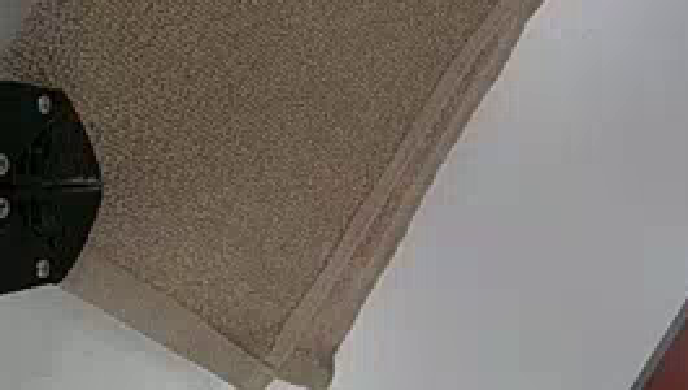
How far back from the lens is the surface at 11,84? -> About 15.0 centimeters
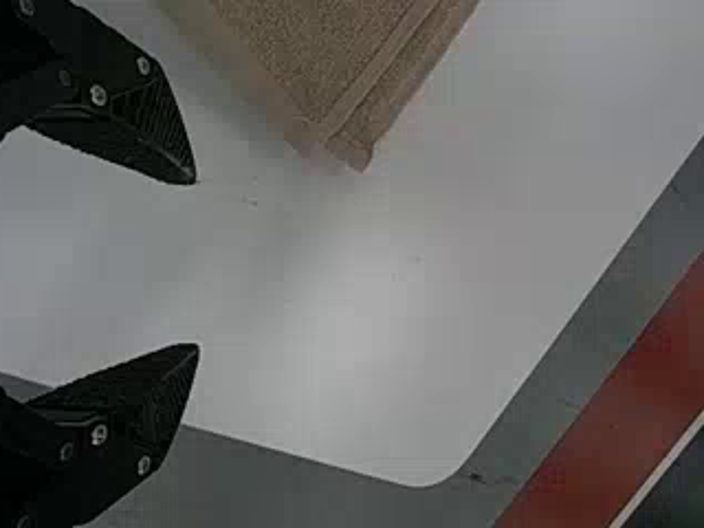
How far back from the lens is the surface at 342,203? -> About 27.1 centimeters
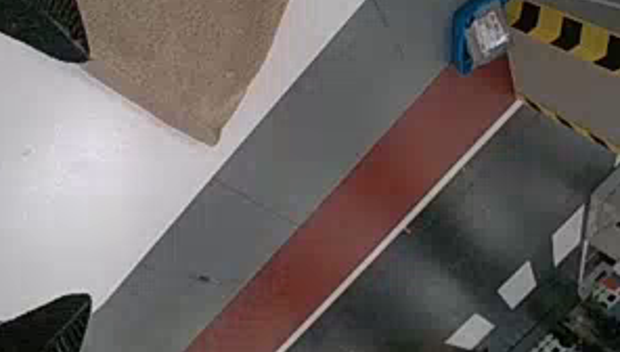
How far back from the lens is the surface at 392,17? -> About 167.4 centimeters
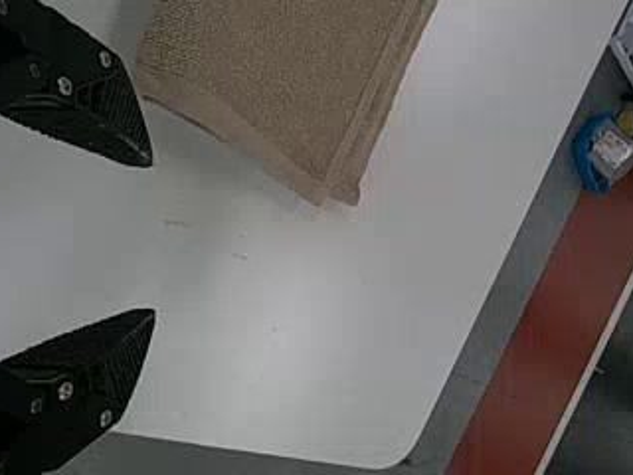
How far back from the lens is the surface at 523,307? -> About 194.5 centimeters
